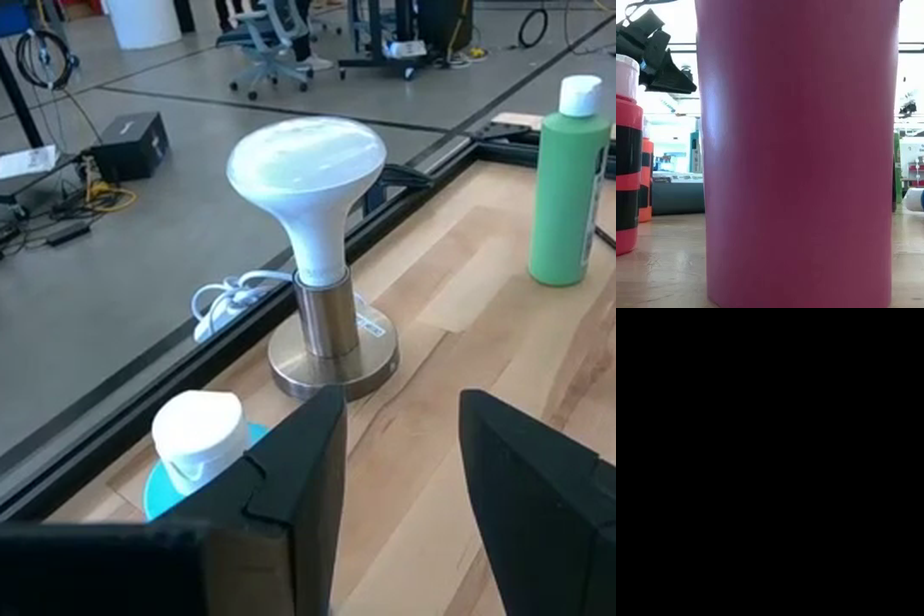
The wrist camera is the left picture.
I'd like to know the width of the teal bottle at [569, 202]. Answer in meters. 0.046
The teal bottle at [569, 202] is how far from the camera? Answer in meters. 0.426
